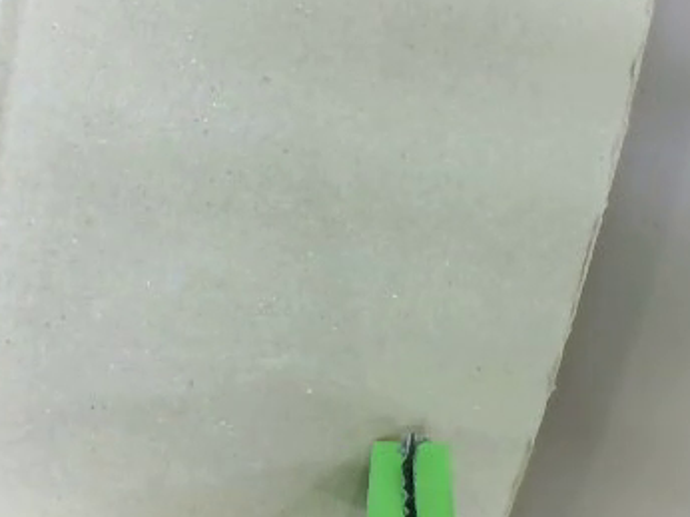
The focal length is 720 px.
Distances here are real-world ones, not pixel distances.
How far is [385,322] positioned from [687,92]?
111mm

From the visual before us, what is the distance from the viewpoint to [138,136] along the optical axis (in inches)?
4.73

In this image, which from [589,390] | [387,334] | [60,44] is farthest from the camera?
[589,390]

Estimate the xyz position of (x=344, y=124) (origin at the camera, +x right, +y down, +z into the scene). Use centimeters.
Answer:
(0.0, -2.3, 12.5)

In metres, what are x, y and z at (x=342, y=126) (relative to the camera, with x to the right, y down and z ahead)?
(-0.001, -0.023, 0.125)

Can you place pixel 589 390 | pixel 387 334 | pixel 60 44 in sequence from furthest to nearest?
pixel 589 390, pixel 387 334, pixel 60 44

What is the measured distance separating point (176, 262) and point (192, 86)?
3.1 centimetres

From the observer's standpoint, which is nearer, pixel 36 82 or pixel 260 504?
pixel 36 82

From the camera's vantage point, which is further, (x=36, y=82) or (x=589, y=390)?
(x=589, y=390)

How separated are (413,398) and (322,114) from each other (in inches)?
2.25

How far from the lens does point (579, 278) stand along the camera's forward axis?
136 millimetres

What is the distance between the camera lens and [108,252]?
12.4 centimetres

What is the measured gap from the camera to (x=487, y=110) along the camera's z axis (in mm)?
127

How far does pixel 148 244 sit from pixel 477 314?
6.3cm

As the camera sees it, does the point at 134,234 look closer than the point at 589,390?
Yes

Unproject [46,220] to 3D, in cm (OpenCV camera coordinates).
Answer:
(-5.3, -0.7, 12.1)

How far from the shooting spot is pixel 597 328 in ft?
0.638

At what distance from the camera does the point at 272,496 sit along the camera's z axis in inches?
5.53

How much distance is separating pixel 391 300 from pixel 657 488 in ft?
0.411

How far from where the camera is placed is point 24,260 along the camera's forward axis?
122mm

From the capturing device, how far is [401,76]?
124 millimetres

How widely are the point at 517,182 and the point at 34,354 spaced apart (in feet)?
0.312

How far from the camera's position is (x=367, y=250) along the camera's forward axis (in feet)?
0.429
